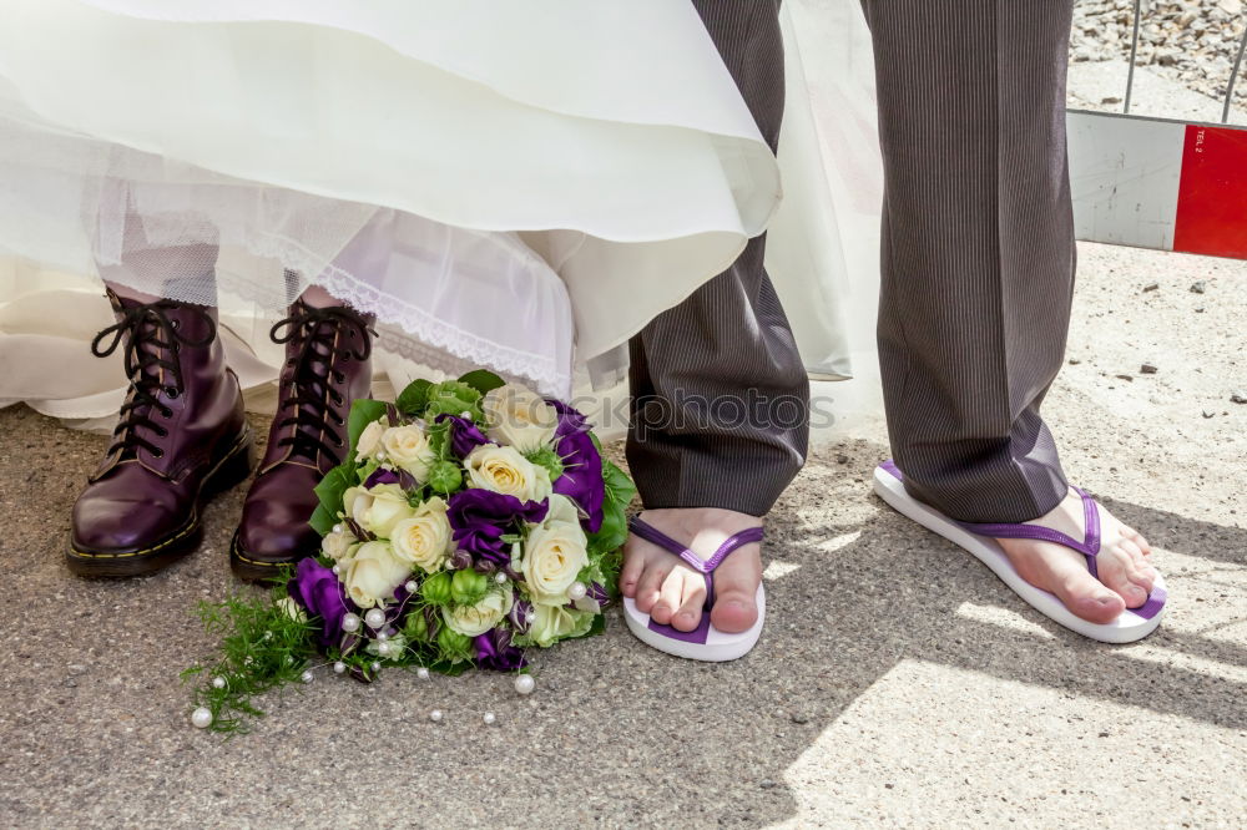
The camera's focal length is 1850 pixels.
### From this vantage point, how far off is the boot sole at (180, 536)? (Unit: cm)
141.5 cm

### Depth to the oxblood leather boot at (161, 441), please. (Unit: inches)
56.5 in

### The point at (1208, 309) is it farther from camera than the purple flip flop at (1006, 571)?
Yes

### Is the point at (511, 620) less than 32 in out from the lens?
No

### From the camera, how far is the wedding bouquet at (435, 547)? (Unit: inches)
50.5 in

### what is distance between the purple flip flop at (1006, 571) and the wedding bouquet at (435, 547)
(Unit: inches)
17.6 in

